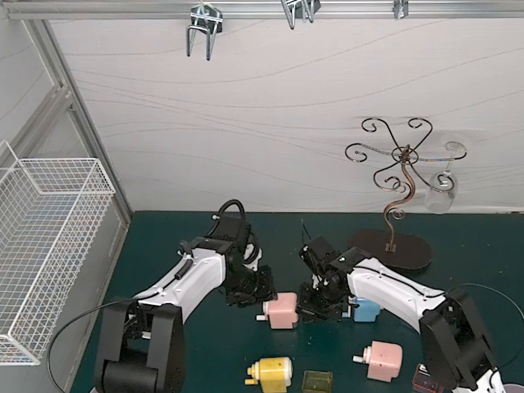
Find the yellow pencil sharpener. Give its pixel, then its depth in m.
(274, 375), 0.856 m
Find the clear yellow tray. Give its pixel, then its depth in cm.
(318, 386), 91.6 cm
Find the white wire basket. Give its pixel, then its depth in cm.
(39, 224), 77.9 cm
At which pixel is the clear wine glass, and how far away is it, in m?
(438, 199), 1.028 m
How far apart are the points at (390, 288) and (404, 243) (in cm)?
46.2
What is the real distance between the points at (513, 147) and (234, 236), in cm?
76.6
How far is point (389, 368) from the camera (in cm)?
87.6
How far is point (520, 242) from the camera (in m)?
1.19
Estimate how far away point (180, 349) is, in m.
0.54
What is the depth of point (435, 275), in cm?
111.9
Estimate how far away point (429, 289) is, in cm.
67.9
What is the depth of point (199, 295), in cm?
62.9
